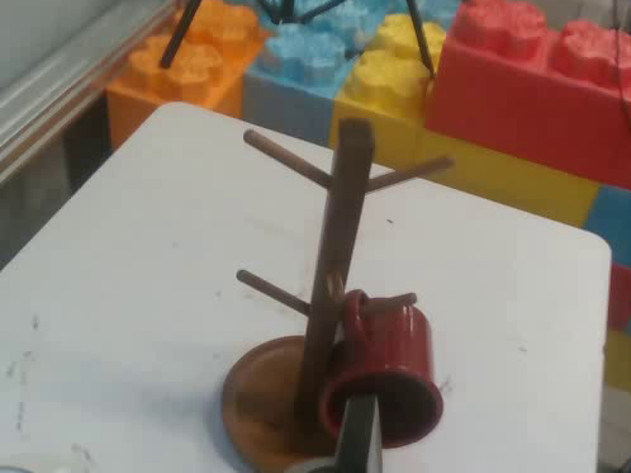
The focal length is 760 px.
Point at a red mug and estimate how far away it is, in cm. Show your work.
Location: (384, 355)
Edges: (333, 359), (434, 383)
Size in pixels = sqrt((434 - 333)**2 + (383 - 359)**2) = 104 px
Physical size ~ 8.2 cm
Distance = focal length * physical size / size in pixels = 760 * 8.2 / 104 = 59.9 cm
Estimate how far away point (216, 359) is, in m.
0.71
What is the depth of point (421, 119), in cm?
121.9
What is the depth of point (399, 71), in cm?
123.9
